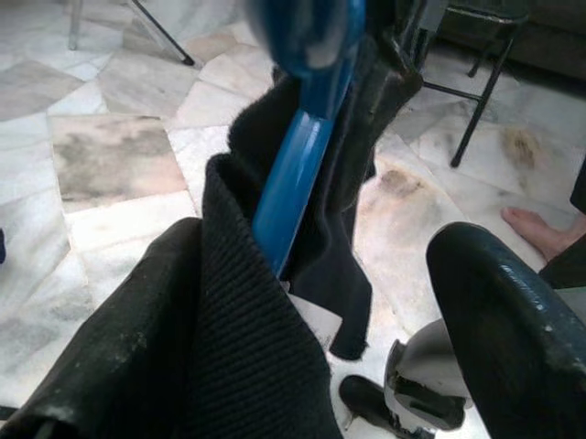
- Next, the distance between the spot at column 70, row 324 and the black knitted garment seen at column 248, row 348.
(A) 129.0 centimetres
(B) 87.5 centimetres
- B
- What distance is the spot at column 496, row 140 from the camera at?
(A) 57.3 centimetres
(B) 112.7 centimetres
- B
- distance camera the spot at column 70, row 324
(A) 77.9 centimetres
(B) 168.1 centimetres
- A
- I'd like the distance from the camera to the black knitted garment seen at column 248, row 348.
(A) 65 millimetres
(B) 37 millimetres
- A
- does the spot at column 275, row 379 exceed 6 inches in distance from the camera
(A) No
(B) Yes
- A
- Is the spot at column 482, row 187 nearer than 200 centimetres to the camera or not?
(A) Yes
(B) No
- A
